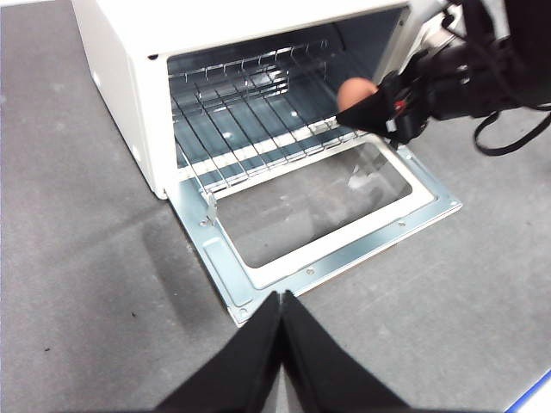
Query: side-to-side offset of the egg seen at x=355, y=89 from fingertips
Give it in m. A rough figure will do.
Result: Right: 0.08 m.
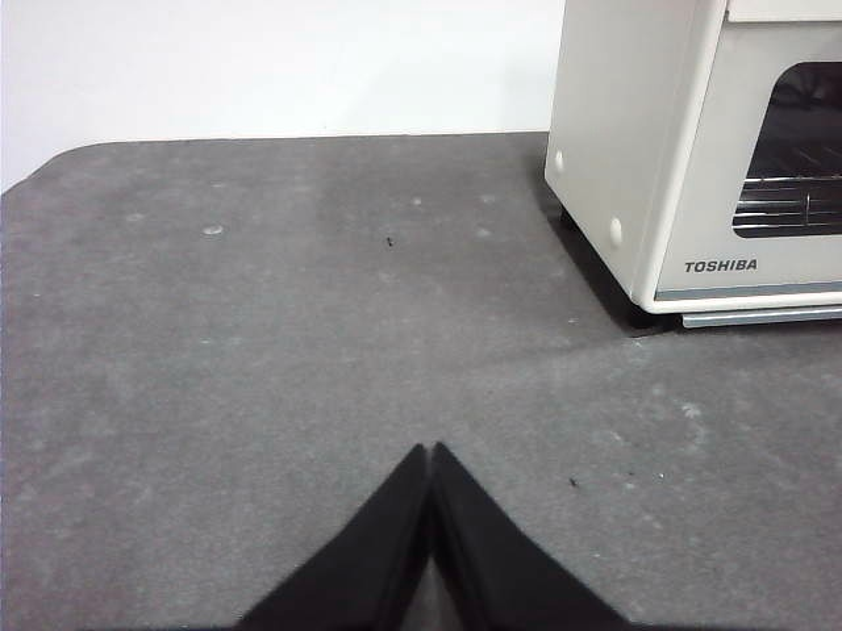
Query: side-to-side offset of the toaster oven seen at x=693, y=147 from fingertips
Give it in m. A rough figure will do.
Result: Right: 0.13 m.
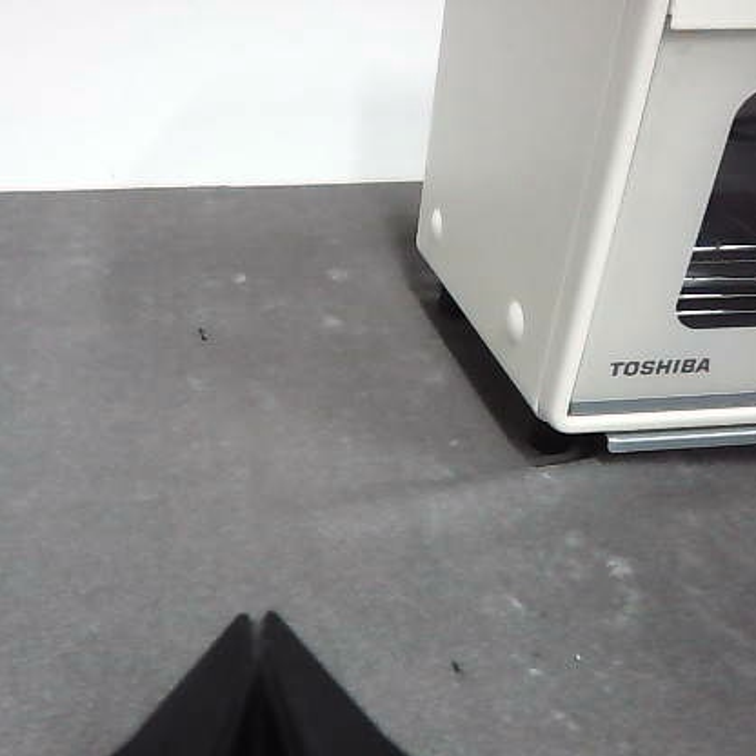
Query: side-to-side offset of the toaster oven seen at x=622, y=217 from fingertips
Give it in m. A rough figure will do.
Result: Right: 0.13 m.
